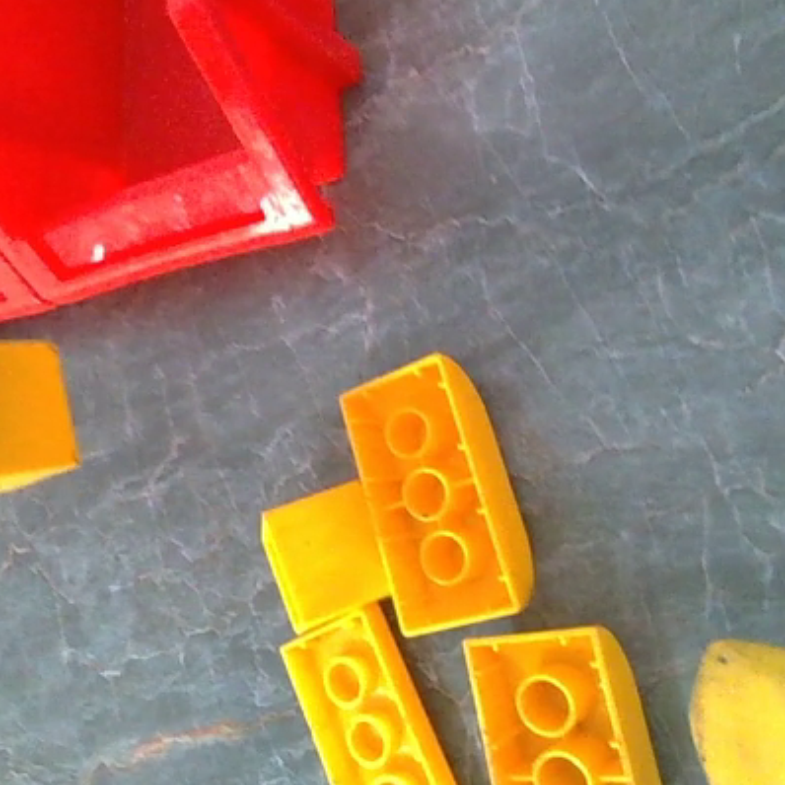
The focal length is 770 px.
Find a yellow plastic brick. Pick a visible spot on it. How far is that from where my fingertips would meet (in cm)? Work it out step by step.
Where the fingertips would meet: pixel (306, 678), depth ≈ 9.3 cm
Yellow plastic brick: pixel (574, 774), depth ≈ 16.8 cm
Ahead = object depth - fingertip depth = 16.8 - 9.3 = 7.5 cm
Right of the fingertips ≈ 5.9 cm
Down from the fingertips ≈ 5.0 cm
Total distance = sqrt(ahead^2 + right^2 + down^2) = sqrt(7.5^2 + 5.9^2 + 5.0^2) = 10.8 cm
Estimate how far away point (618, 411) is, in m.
0.187
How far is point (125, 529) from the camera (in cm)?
28.6
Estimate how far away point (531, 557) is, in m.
0.196
